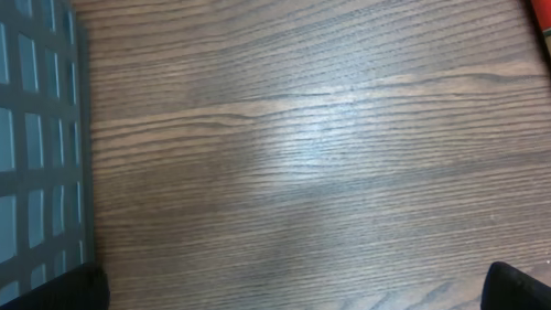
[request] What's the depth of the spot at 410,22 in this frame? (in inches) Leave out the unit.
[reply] 10.6
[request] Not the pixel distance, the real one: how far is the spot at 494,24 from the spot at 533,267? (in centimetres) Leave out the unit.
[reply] 19.4
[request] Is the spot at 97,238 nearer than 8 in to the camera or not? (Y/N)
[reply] N.
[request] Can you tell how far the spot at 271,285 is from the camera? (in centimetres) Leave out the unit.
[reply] 27.0
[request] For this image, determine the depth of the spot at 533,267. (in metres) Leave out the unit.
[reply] 0.273
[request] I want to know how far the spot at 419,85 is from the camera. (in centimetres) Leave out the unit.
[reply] 27.0
